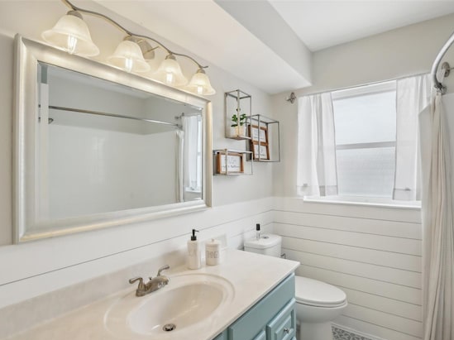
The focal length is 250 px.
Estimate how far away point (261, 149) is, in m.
2.230
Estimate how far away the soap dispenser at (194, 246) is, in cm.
139.9
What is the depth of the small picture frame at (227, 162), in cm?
183.6
